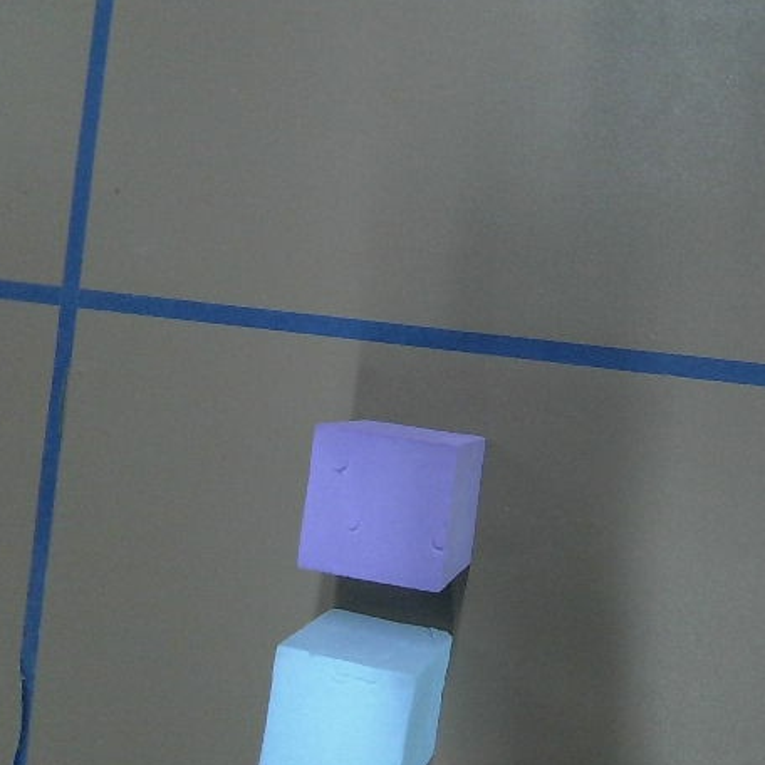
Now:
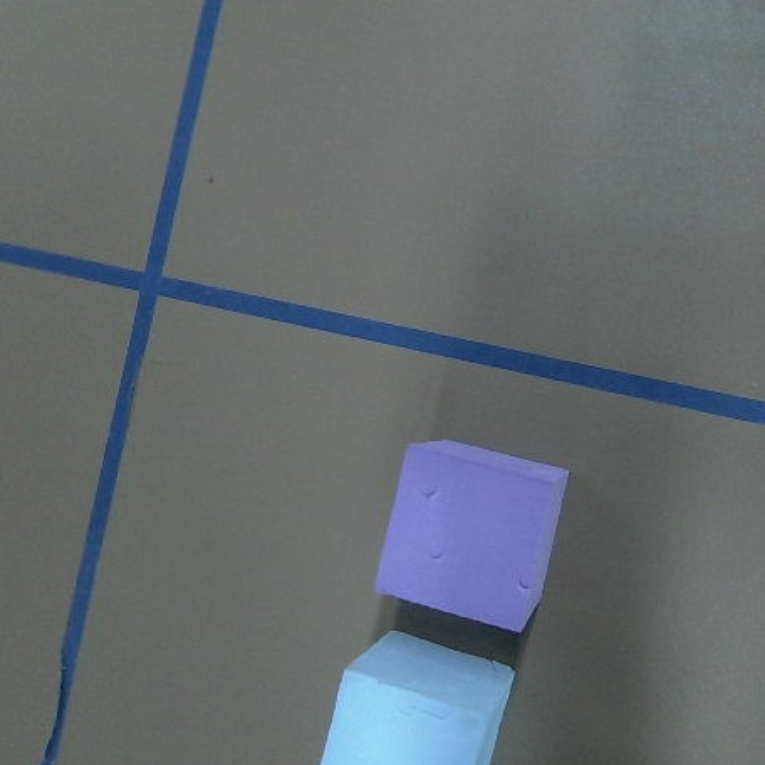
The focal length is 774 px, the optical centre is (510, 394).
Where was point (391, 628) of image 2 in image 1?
[331, 606]
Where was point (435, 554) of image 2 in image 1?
[352, 527]
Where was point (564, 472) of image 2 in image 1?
[479, 438]
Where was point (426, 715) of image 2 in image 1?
[358, 681]
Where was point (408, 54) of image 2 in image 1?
[295, 50]
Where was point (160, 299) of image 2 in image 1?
[80, 311]
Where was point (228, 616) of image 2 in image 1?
[176, 611]
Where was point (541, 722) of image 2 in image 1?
[482, 681]
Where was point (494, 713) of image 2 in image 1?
[426, 674]
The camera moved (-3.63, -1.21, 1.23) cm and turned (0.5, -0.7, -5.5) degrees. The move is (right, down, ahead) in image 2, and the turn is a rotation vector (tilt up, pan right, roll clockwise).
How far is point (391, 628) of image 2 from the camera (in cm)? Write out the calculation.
Match in image 1: (331, 606)
Lens distortion: small
Without the rotation = (331, 606) rotated by (-0.5, 0.7, 5.5) degrees = (321, 595)
Disparity in x = 321 − 391 = -70 px
Pixels from centre = 321 − 510 = -189 px
Depth = (focal length × move right − pixels from centre × move ahead) ÷ disparity = (774 × (-3.63) − (-189) × 1.23) ÷ (-70) = (-2809.62 − (-232.47)) ÷ (-70) = -2577.15 ÷ (-70) = 36.8 cm
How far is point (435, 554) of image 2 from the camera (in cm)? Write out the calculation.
Match in image 1: (352, 527)
Lens distortion: small
Without the rotation = (352, 527) rotated by (-0.5, 0.7, 5.5) degrees = (349, 518)
Disparity in x = 349 − 435 = -86 px
Pixels from centre = 349 − 510 = -161 px
Depth = (focal length × move right − pixels from centre × move ahead) ÷ disparity = (774 × (-3.63) − (-161) × 1.23) ÷ (-86) = (-2809.62 − (-198.03)) ÷ (-86) = -2611.59 ÷ (-86) = 30.4 cm
